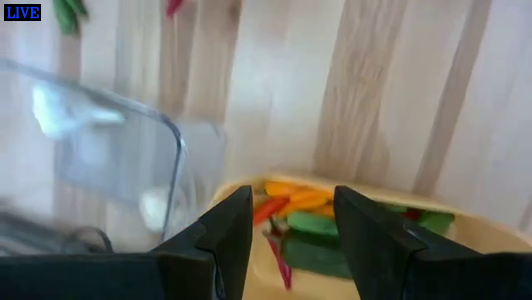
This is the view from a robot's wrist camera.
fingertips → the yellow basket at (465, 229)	179 millimeters
